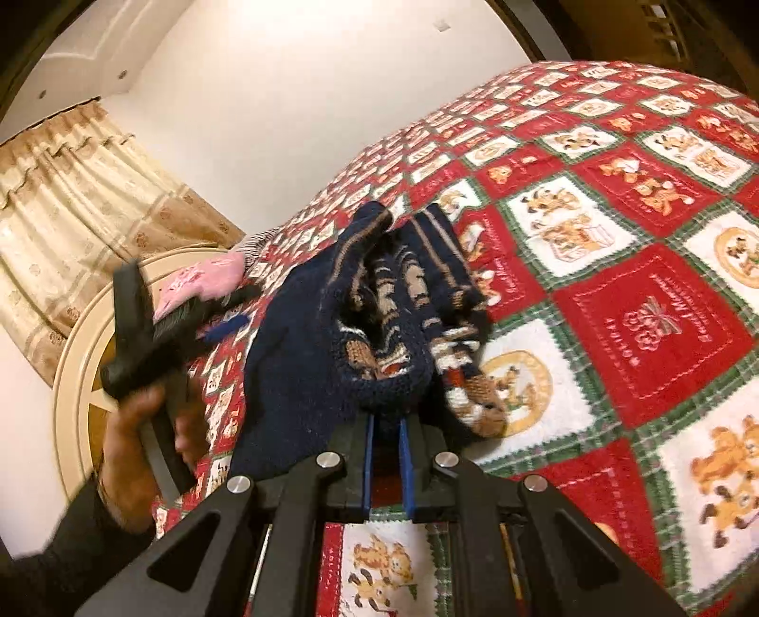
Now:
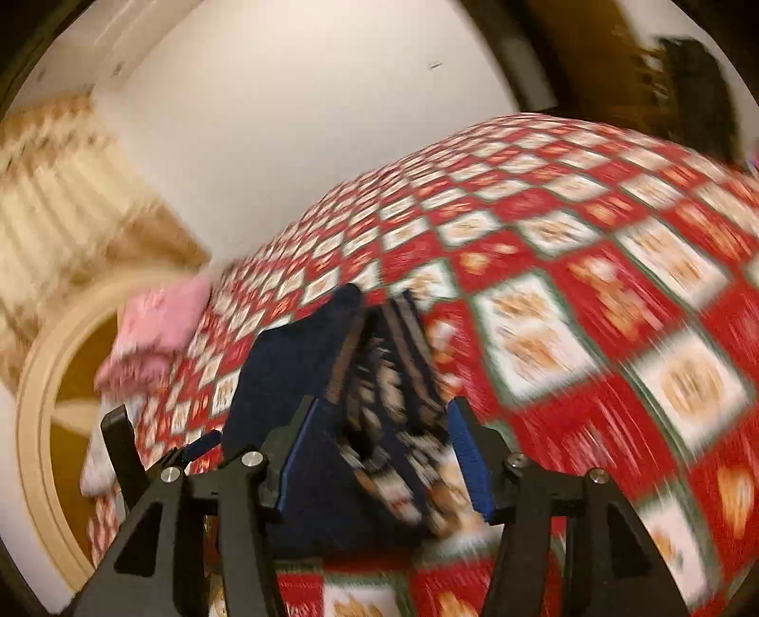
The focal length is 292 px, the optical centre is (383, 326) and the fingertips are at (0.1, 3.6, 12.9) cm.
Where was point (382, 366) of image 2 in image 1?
[410, 267]
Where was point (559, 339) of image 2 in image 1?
[595, 222]
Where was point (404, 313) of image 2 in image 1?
[432, 222]
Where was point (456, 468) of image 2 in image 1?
[499, 357]
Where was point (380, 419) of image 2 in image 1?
[398, 304]
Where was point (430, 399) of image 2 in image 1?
[458, 284]
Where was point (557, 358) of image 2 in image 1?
[595, 238]
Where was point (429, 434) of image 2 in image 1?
[463, 323]
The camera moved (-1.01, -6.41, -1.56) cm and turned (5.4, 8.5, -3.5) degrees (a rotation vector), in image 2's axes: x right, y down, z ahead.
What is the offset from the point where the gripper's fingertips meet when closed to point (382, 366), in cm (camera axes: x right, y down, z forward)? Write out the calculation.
Same point in image 1: (410, 267)
Lens distortion: small
Without the rotation = (410, 267) rotated by (-5.4, -8.5, 3.5) degrees = (369, 296)
Disparity in y = 296 − 366 = -70 px
Pixels from centre = 296 − 326 = -30 px
Depth = (focal length × move down − pixels from centre × move ahead) ÷ disparity = (292 × (-6.41) − (-30) × (-1.56)) ÷ (-70) = (-1871.72 − 46.8) ÷ (-70) = -1918.52 ÷ (-70) = 27.4 cm
Right of the camera = (x − centre x) × depth ÷ focal length = (382 − 383) × 27.4 ÷ 292 = -0.1 cm
Down from the camera = (y − centre y) × depth ÷ focal length = (366 − 326) × 27.4 ÷ 292 = 3.8 cm
From the fingertips = (right, down, depth) − fingertips = (-0.1, 3.8, 27.4) − (0.1, 3.6, 12.9) = (-0.2, 0.2, 14.5) cm
Is that point where the fingertips would close? no
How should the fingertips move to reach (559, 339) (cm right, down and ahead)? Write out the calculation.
Same point in image 1: (595, 222)
Lens distortion: too large to triangulate
Depth by eye ≈ 21.4 cm
Right of the camera ≈ 14.9 cm
Down from the camera ≈ 1.1 cm
From the fingertips = (right, down, depth) − fingertips = (14.9, 1.1, 21.4) − (0.1, 3.6, 12.9) = (14.8, -2.5, 8.5) cm
Is that point where the fingertips would close? no
